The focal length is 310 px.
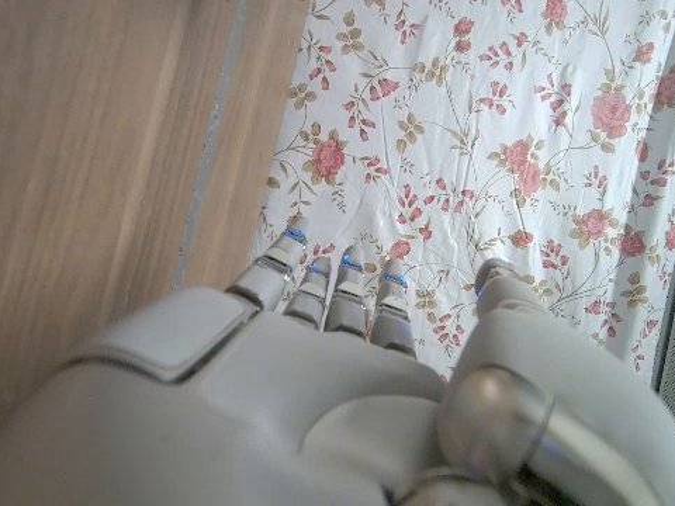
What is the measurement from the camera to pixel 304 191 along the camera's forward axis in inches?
21.39

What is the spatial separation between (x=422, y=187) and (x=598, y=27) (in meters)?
0.457

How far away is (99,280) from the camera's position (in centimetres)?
16.6

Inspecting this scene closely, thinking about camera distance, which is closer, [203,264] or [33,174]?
[33,174]

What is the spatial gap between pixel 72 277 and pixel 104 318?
1.60 inches

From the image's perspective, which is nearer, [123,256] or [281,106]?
[123,256]

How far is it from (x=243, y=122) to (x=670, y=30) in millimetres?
849

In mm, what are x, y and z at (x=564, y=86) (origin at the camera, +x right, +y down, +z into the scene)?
(438, -295, 580)

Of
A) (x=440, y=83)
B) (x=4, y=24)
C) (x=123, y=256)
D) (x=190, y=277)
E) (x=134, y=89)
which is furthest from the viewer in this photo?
(x=440, y=83)

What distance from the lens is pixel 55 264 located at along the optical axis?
135 millimetres

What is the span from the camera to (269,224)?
0.538 m

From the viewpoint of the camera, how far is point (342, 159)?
1.800ft

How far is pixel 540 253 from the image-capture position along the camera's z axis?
583 mm

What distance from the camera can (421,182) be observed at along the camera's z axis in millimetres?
562

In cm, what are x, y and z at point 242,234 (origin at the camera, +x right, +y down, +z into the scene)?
(-13.0, -2.4, 44.3)

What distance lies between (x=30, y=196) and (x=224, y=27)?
0.189 m

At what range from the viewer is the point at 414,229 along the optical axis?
1.846 ft

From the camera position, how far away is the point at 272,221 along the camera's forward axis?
1.765ft

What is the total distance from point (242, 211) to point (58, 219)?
0.290 meters

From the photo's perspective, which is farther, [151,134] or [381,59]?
[381,59]

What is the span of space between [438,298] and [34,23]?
563mm

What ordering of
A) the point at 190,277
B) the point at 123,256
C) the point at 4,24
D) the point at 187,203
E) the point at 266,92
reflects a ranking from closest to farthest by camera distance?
the point at 4,24 → the point at 123,256 → the point at 187,203 → the point at 190,277 → the point at 266,92

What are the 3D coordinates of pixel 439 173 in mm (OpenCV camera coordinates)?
(189, -134, 565)
